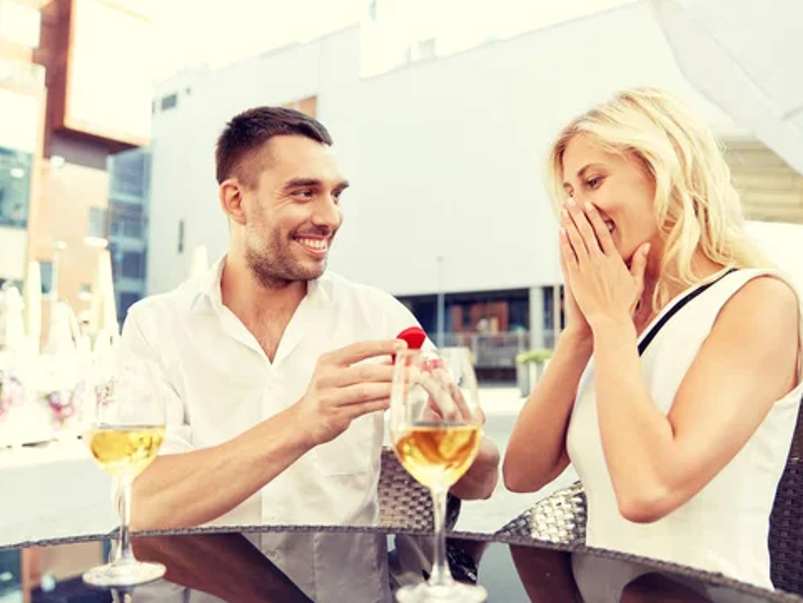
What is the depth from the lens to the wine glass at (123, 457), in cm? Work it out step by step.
Edges: (131, 370), (124, 602)
Physical size across the line of sight ~ 31.8 cm
Apparent size = sqrt((131 - 124)**2 + (602 - 370)**2) = 232 px
Focal length ~ 780 px
Depth = focal length * physical size / apparent size = 780 * 31.8 / 232 = 106.9 cm
